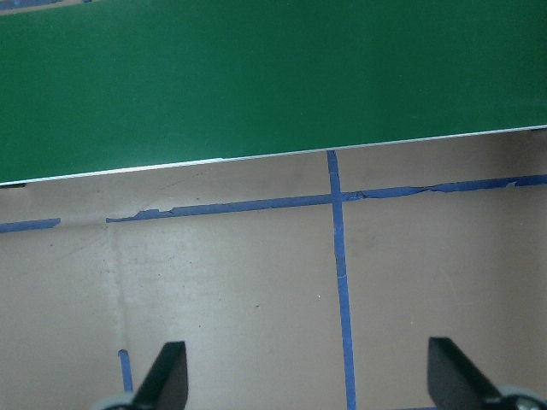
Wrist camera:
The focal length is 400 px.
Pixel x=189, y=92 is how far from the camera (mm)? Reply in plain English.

It's roughly 345 mm from the lens.

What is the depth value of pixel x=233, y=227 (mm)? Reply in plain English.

I'd estimate 421 mm.

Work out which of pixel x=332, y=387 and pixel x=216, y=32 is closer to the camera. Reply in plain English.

Pixel x=216, y=32, it seems.

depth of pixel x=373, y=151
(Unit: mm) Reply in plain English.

I'd estimate 406 mm.

